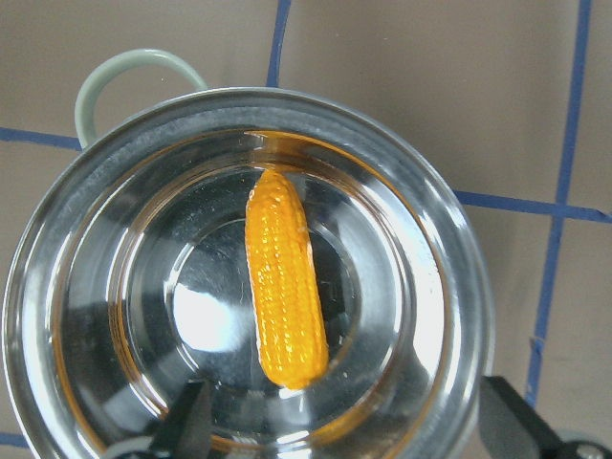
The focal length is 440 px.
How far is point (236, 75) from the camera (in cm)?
34.3
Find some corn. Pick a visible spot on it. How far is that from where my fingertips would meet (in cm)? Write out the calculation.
Where the fingertips would meet: at (341, 392), depth ~ 16.0 cm
Corn: at (292, 344), depth ~ 27.7 cm
Ahead = object depth - fingertip depth = 27.7 - 16.0 = 11.7 cm
Right of the fingertips ~ -2.3 cm
Down from the fingertips ~ 1.4 cm
Straight-line distance = sqrt(ahead**2 + right**2 + down**2) = sqrt(11.7**2 + (-2.3)**2 + 1.4**2) = 12.0 cm
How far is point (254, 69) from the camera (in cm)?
34.4
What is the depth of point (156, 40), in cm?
34.2
